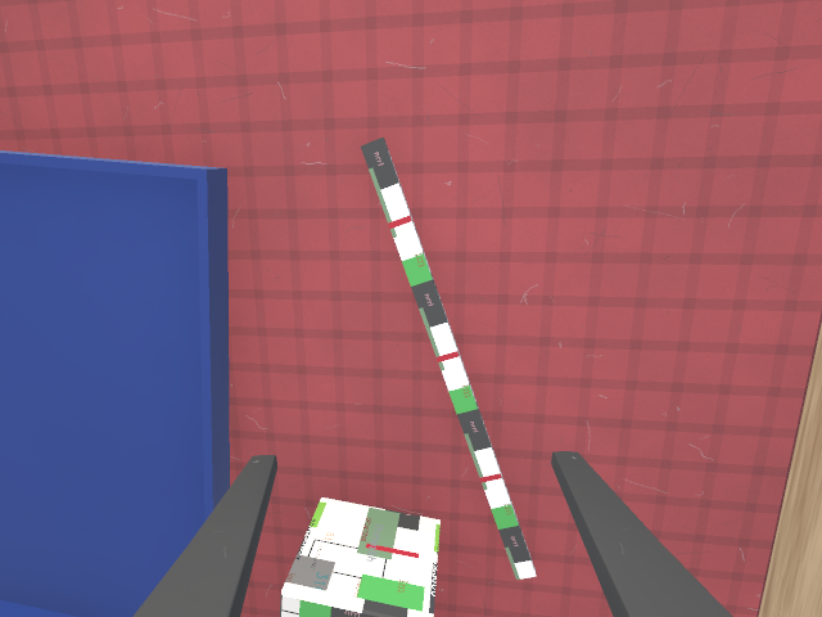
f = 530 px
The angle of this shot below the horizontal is 73 deg.
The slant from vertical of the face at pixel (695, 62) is 90 deg.
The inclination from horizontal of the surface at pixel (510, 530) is 1 deg.
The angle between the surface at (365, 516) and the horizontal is 90 deg.
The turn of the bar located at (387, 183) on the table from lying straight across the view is 70 deg.
